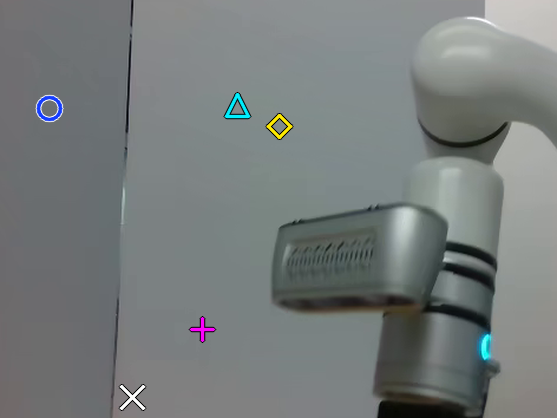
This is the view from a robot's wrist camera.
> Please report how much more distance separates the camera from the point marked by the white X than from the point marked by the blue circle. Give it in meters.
0.141 m.
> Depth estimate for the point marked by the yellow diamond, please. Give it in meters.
0.836 m.
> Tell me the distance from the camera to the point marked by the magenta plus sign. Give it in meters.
0.825 m.
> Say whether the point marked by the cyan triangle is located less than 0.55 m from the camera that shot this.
No.
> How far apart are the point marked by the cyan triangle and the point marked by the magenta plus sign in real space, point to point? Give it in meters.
0.263 m.
